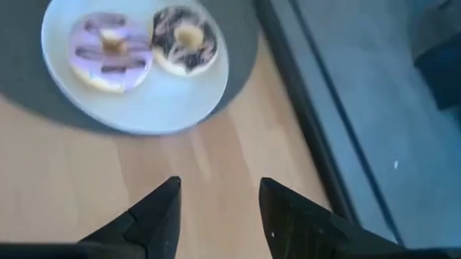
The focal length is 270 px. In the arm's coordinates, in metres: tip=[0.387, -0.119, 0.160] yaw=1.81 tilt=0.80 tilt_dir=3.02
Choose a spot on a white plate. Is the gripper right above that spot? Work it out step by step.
White plate: at (148, 109)
Spot straight below the gripper: (148, 232)
Error right in the image ≈ -0.012 m
Error up in the image ≈ 0.121 m
Image right, in the arm's axes = (cos(yaw), sin(yaw)) = (cos(1.81), sin(1.81)) = (-0.237, 0.972)
Image up, in the arm's axes = (-sin(yaw), cos(yaw)) = (-0.972, -0.237)
Move = error right × image right + error up × image up = -0.012 × (-0.237, 0.972) + 0.121 × (-0.972, -0.237) = (-0.115, -0.040) m
Target = tip + move = (0.387, -0.119) + (-0.115, -0.040) = (0.272, -0.159) m
Length of the move = √((-0.115)² + (-0.040)²) = 0.122 m
Lined up (within 0.02 m)? 0.122 ≥ 0.02, so no
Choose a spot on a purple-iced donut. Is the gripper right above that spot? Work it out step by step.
Purple-iced donut: at (109, 50)
Spot straight below the gripper: (148, 232)
Error right in the image ≈ -0.057 m
Error up in the image ≈ 0.164 m
Image right, in the arm's axes = (cos(yaw), sin(yaw)) = (cos(1.81), sin(1.81)) = (-0.237, 0.972)
Image up, in the arm's axes = (-sin(yaw), cos(yaw)) = (-0.972, -0.237)
Move = error right × image right + error up × image up = -0.057 × (-0.237, 0.972) + 0.164 × (-0.972, -0.237) = (-0.146, -0.094) m
Target = tip + move = (0.387, -0.119) + (-0.146, -0.094) = (0.241, -0.213) m
Length of the move = √((-0.146)² + (-0.094)²) = 0.174 m
Lined up (within 0.02 m)? 0.174 ≥ 0.02, so no
